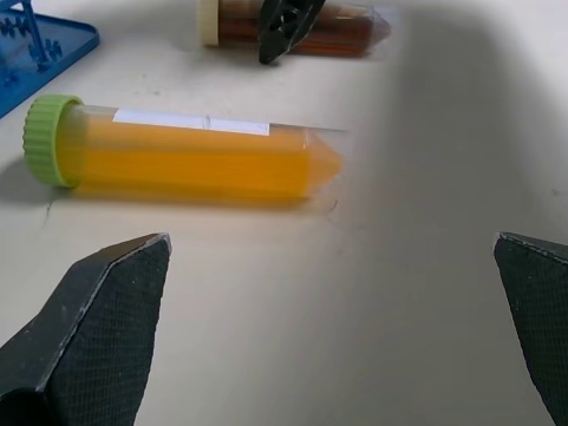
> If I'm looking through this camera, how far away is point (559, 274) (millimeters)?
I'd say 78 millimeters.
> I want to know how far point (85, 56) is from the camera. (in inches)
Looks like 11 inches.
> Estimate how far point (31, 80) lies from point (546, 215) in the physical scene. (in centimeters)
Just about 25 centimeters.
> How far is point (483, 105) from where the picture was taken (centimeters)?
26 centimeters or so.
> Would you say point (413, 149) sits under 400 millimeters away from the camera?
Yes
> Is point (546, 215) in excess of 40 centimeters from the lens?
No
